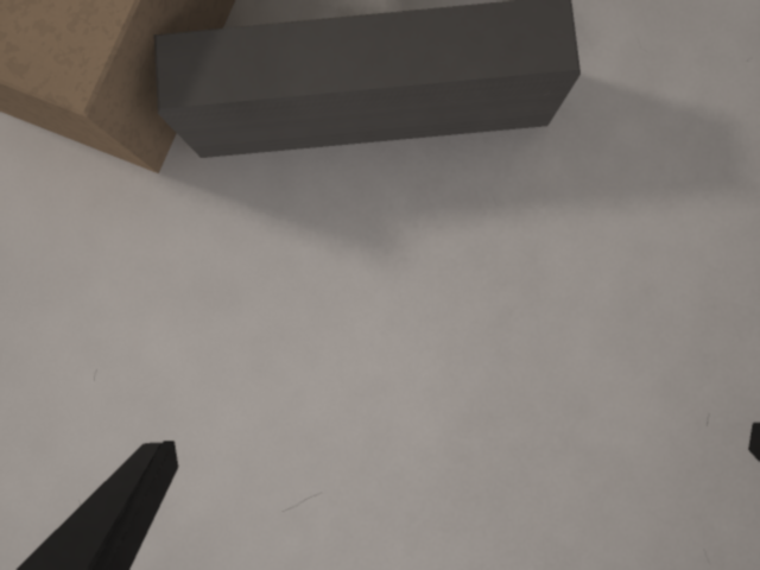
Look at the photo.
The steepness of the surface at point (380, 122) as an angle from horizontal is 90°.
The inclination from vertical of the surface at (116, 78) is 0°.
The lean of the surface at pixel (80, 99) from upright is 90°.
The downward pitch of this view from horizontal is 83°.
